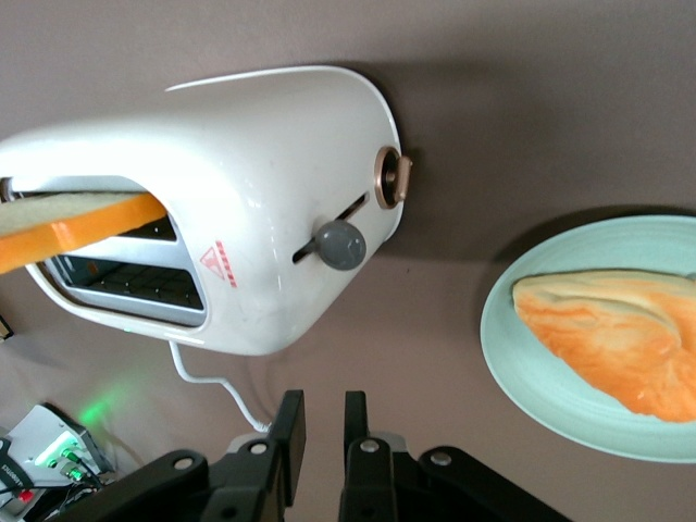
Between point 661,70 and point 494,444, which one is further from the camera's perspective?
point 494,444

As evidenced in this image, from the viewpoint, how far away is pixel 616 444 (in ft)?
1.057

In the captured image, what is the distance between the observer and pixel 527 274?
298 millimetres

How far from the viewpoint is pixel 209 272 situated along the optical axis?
19.5 cm

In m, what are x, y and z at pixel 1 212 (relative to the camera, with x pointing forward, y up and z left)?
(0.194, 0.023, 0.164)

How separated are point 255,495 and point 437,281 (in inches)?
10.58

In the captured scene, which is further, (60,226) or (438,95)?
(438,95)

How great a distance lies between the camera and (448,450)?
0.349 feet

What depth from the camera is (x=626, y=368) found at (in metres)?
0.257

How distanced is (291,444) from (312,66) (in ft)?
0.818

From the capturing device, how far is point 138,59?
35.7cm

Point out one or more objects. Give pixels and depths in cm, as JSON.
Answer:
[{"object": "copper-ringed knob", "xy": [389, 178], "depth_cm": 26.4}]

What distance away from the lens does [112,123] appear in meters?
0.194

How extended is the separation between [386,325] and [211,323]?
0.205 m

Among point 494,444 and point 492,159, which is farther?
point 494,444

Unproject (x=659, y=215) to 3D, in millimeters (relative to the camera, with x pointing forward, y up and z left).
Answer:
(242, 27, -179)

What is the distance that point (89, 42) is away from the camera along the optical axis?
37.1 cm

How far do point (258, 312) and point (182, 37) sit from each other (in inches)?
10.12
